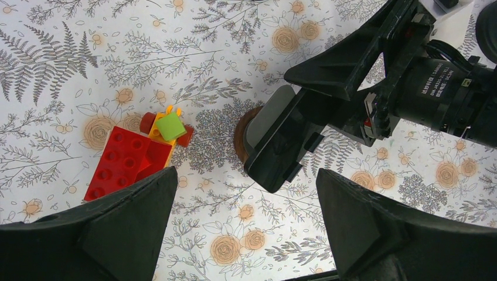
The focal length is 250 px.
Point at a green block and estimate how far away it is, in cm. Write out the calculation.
Location: (170, 124)
Endpoints: (164, 116), (176, 137)
Size in pixels = √((176 - 164)² + (137 - 116)²) = 24 px
True size ≈ 2.7 cm
Depth = focal length × true size / size in pixels = 250 × 2.7 / 24 = 28.1 cm
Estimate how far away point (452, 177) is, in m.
0.392
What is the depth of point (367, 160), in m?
0.372
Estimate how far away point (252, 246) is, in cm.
33.9
